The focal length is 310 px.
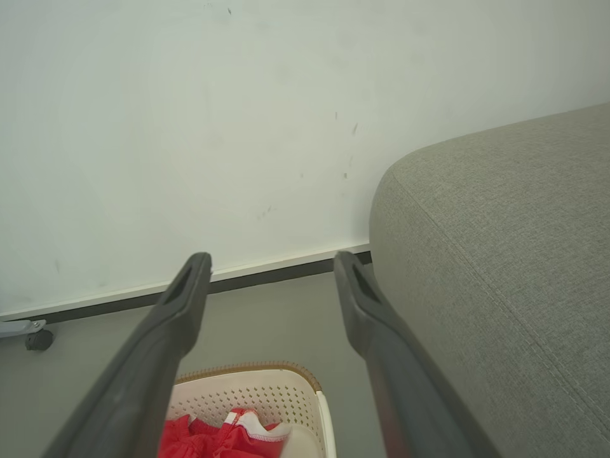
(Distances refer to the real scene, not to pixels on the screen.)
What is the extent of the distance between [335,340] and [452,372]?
1.189 feet

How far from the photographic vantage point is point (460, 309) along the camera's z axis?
12.13 inches

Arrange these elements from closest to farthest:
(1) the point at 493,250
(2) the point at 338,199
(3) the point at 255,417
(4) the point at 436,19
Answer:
(1) the point at 493,250, (3) the point at 255,417, (4) the point at 436,19, (2) the point at 338,199

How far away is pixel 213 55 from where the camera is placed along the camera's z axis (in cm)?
57.1

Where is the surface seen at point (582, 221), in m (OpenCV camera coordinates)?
(0.246, -0.006, 0.287)

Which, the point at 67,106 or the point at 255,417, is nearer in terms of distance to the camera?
the point at 255,417

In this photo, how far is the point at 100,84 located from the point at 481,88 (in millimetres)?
731

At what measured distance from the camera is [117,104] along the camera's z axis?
59.5 cm

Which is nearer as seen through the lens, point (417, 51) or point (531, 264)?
point (531, 264)

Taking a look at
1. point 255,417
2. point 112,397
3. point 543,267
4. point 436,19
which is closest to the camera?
point 112,397

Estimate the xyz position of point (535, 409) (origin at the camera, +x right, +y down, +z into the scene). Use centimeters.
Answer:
(16.7, 13.1, 22.0)

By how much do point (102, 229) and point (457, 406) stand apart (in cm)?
84.9

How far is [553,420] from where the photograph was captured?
20.7cm

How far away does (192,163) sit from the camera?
663 mm

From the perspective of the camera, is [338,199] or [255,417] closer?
[255,417]

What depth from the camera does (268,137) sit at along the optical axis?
2.132 feet

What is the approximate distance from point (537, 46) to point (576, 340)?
0.610 m

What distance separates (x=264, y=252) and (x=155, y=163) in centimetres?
32.3

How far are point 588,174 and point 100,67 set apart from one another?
2.463ft

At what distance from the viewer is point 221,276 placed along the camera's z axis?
2.616ft

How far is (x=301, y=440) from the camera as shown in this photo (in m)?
0.473

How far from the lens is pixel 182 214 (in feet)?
2.360

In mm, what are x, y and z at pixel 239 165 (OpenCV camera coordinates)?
(-143, -138, 673)
